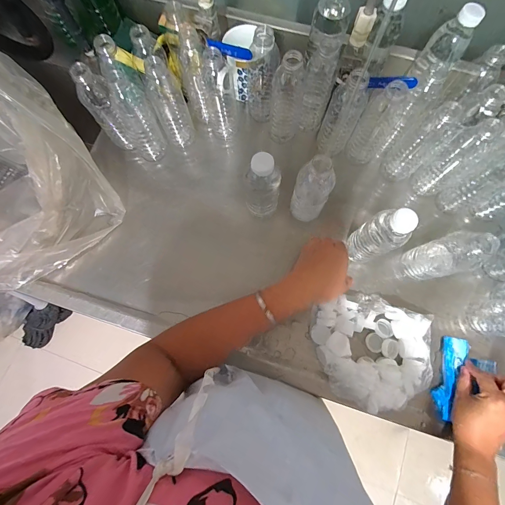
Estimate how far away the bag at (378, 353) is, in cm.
45.9
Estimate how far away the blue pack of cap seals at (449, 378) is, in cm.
46.5
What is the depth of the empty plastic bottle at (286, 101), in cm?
50.2
